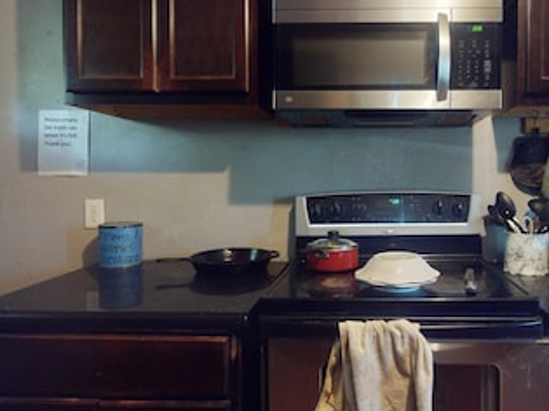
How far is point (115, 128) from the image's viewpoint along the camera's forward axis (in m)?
2.05

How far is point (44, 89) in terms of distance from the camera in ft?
6.86

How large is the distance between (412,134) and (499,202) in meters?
0.46

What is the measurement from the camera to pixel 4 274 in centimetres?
217

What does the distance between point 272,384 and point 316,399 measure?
0.39 feet

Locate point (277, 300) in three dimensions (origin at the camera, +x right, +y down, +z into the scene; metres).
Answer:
(0.02, 0.25, 1.32)

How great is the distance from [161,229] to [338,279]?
845mm

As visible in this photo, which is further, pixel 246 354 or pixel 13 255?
pixel 13 255

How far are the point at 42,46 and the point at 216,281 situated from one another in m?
1.23

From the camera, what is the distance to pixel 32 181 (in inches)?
83.8

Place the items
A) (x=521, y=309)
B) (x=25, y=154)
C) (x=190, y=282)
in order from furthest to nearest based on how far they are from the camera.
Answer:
(x=25, y=154) > (x=190, y=282) > (x=521, y=309)

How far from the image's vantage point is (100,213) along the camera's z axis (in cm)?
209

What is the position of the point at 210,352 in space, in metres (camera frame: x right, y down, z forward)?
(-0.15, 0.37, 1.28)

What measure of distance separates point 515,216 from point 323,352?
2.84 ft

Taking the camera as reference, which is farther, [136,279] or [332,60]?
[136,279]

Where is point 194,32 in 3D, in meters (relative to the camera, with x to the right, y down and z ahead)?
(-0.24, -0.56, 1.58)

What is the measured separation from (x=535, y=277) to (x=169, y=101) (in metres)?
1.35

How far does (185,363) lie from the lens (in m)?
1.29

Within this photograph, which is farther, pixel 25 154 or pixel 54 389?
pixel 25 154

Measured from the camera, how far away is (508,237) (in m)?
1.54

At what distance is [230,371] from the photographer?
4.18 feet

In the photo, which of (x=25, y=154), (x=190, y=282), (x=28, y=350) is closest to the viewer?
(x=28, y=350)

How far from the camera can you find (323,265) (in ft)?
5.35
